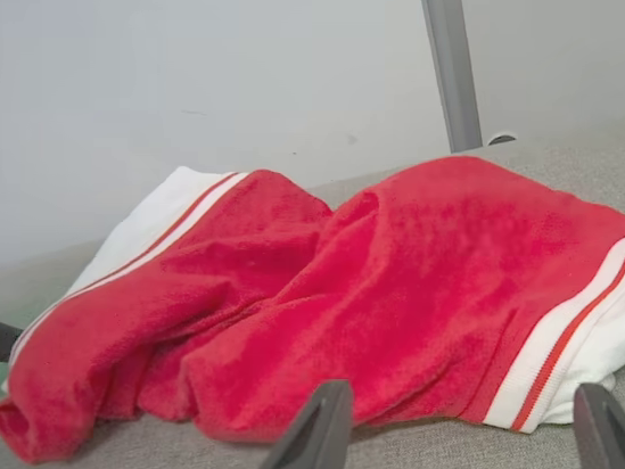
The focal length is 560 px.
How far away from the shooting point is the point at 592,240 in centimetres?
24.4

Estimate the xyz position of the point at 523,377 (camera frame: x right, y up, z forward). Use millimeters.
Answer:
(75, -52, 191)

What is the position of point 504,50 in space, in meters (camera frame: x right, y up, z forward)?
(0.202, 0.197, 0.592)

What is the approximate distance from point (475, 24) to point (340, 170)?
0.21m

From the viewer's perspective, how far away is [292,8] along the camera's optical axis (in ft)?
1.89

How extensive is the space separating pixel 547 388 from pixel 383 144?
18.76 inches

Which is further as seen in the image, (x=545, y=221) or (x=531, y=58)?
(x=531, y=58)

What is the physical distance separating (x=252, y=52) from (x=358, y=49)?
0.335 ft

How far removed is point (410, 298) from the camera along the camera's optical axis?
22.8 centimetres

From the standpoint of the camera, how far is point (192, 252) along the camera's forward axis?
275mm

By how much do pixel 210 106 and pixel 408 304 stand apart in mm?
451

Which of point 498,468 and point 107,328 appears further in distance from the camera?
point 107,328

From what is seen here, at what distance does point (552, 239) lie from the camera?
249 mm

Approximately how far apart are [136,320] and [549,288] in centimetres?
17.2

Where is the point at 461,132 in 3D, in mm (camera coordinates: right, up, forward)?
(166, 116, 630)

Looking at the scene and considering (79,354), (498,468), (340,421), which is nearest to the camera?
(340,421)

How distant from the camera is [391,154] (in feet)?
2.11

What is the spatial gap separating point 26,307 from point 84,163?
11.66 inches

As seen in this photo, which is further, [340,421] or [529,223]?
[529,223]

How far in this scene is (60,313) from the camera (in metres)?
0.26

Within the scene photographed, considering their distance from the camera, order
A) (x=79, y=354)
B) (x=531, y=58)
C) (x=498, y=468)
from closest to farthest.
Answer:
1. (x=498, y=468)
2. (x=79, y=354)
3. (x=531, y=58)

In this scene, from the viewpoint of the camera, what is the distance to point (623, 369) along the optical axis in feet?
0.67

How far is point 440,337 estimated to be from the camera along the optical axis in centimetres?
21.4
